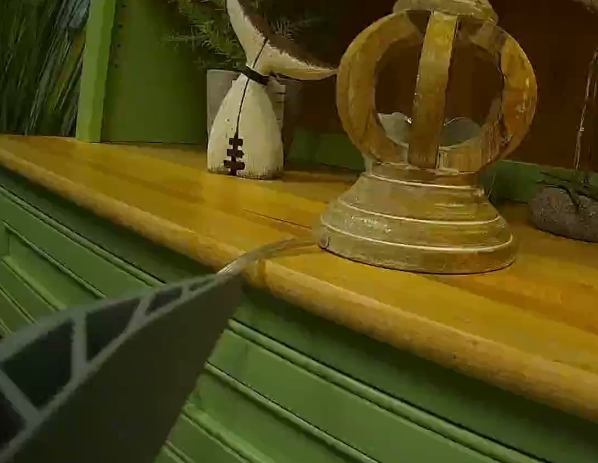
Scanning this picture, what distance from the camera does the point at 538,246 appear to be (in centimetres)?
39.4

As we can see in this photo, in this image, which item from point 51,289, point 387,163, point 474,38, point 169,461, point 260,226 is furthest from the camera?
point 51,289

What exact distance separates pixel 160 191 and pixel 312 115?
0.433 m

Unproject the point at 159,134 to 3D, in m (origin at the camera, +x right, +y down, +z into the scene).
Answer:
(-0.231, -0.154, 0.903)

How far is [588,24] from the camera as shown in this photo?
551mm

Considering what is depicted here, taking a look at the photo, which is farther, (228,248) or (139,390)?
(228,248)

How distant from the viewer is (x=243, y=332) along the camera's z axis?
0.380m

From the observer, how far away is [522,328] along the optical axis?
23.9 cm

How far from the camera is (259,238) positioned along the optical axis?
0.375 m

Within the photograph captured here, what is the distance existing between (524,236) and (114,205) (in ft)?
1.099

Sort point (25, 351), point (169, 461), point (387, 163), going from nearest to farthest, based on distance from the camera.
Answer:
point (25, 351) < point (387, 163) < point (169, 461)

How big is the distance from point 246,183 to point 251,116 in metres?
0.089

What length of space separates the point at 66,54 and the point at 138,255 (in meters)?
1.079

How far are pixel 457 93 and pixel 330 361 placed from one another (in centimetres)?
50.7

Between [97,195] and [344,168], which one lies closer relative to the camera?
[97,195]

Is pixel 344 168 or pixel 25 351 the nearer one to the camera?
pixel 25 351

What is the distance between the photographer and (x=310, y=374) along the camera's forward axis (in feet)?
1.102

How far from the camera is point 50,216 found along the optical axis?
601mm

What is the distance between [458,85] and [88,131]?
555 mm

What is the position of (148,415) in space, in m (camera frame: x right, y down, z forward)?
(-0.023, 0.028, 0.088)

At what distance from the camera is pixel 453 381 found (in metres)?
0.262

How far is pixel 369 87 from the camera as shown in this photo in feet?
1.125

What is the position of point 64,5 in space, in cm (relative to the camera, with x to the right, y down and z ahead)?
(-58.2, -52.9, 128.8)
